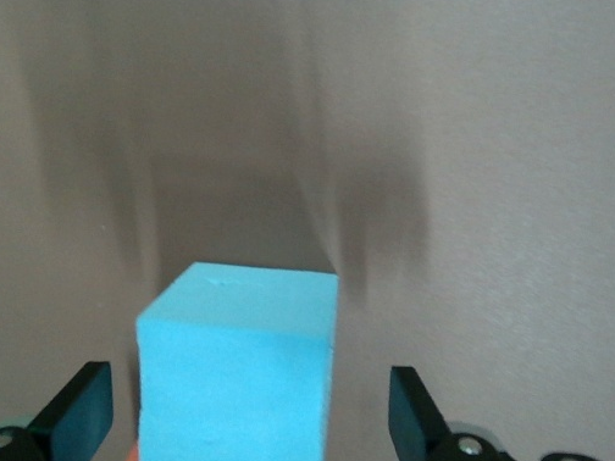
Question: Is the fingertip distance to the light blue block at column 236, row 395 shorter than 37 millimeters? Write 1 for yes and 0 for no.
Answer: 1

